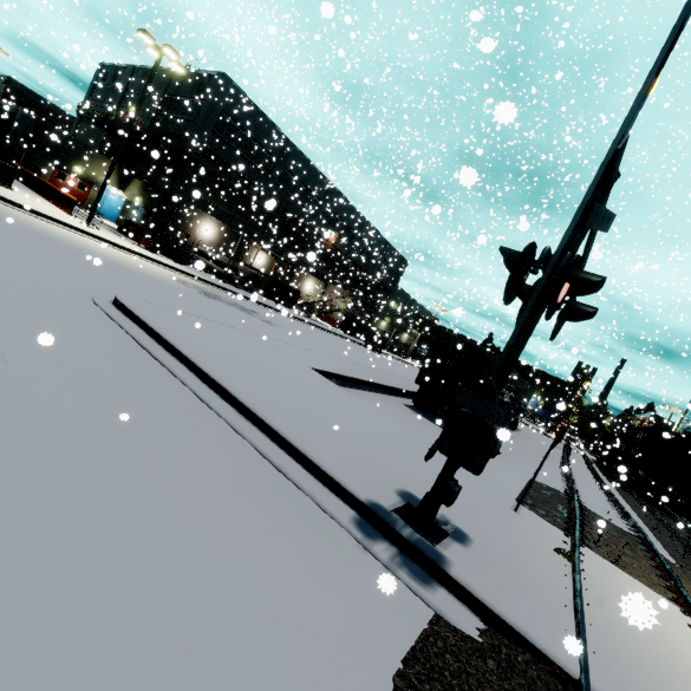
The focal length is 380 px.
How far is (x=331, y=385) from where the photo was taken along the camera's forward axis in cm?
1123

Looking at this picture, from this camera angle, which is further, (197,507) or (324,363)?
(324,363)

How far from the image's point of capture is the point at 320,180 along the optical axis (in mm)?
43132

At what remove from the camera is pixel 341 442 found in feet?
22.1

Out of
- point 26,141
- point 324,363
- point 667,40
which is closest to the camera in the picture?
point 667,40

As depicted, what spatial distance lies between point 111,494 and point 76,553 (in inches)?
28.5

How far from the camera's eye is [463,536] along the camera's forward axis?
17.5 ft

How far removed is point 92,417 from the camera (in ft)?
14.1

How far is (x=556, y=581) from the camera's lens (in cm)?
538

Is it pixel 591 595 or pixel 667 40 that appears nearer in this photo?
pixel 667 40

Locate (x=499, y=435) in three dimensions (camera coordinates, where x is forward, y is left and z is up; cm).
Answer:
(375, -155, -91)

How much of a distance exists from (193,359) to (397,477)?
4310 millimetres

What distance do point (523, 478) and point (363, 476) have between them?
31.0ft

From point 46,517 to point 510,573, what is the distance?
5.19 meters

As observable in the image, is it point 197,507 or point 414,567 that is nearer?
point 197,507

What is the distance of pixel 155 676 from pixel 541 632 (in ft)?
12.2

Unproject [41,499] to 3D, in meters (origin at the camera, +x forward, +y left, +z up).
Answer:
(2.94, 2.34, -1.19)

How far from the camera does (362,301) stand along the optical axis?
45.5 metres

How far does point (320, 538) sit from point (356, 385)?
12.3 meters

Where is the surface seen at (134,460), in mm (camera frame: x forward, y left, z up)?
(3935, 2184, -1192)

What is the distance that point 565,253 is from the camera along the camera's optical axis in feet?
13.7

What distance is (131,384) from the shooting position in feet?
18.3

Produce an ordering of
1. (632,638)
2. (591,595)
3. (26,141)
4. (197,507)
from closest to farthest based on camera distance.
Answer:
(197,507) → (632,638) → (591,595) → (26,141)
